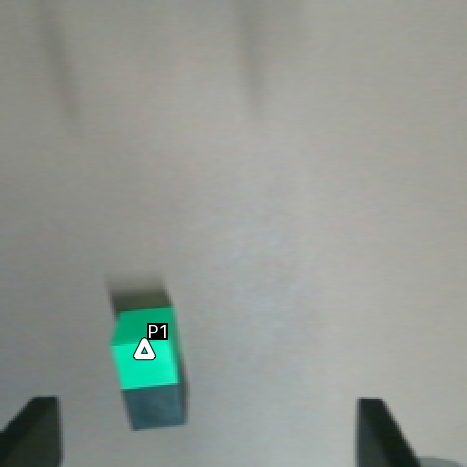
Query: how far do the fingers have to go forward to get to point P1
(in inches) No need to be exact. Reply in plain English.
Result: Estimated 5 in.
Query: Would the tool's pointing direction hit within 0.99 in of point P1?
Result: Nope.
